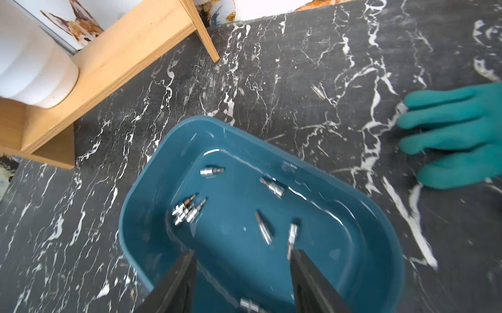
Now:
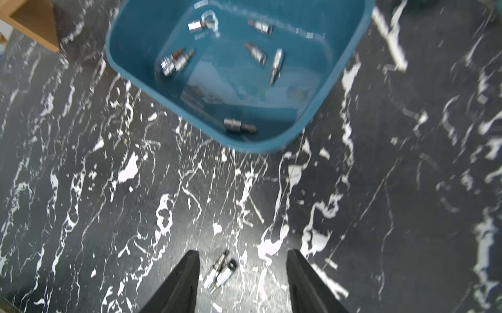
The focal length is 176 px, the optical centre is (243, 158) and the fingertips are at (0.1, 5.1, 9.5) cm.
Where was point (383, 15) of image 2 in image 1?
[399, 194]
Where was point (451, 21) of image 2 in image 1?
[475, 216]
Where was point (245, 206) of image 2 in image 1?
out of view
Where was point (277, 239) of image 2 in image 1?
out of view
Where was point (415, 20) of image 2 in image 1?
[434, 207]
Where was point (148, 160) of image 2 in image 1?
out of view
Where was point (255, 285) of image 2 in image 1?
out of view
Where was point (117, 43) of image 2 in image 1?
[130, 212]
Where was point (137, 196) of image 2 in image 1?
out of view
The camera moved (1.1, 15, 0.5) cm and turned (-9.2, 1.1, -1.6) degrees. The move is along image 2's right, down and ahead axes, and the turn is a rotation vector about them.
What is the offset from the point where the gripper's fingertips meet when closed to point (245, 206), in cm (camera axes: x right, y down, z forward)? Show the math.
In image 1: out of view, so can't triangulate
Estimated depth ≈ 18.8 cm
Right of the camera ≈ 0.2 cm
Down from the camera ≈ 4.8 cm
From the fingertips = (right, down, depth) - fingertips = (0.2, 4.8, 18.8) - (0.1, 5.1, 9.5) = (0.1, -0.3, 9.3) cm
Between the fingers? no
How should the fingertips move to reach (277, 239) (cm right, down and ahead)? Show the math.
In image 1: out of view, so can't triangulate
Estimated depth ≈ 17.3 cm
Right of the camera ≈ 3.3 cm
Down from the camera ≈ 7.5 cm
From the fingertips = (right, down, depth) - fingertips = (3.3, 7.5, 17.3) - (0.1, 5.1, 9.5) = (3.2, 2.4, 7.8) cm
Between the fingers? no
